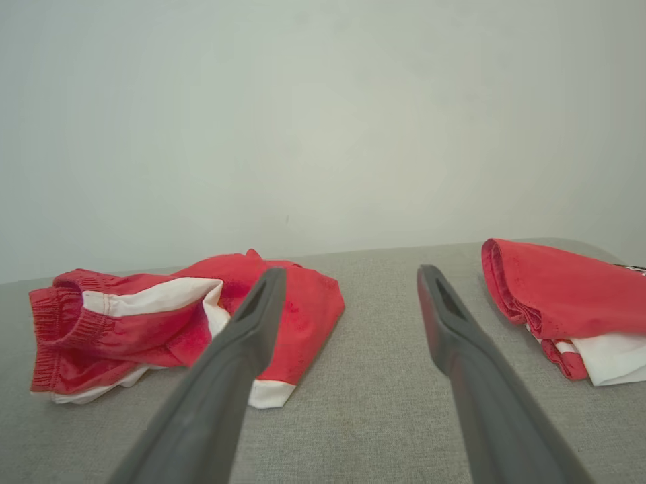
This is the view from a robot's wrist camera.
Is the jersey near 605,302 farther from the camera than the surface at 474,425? Yes.
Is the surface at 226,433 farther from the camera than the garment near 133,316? No.
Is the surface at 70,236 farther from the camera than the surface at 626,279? Yes.
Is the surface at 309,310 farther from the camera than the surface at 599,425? Yes.
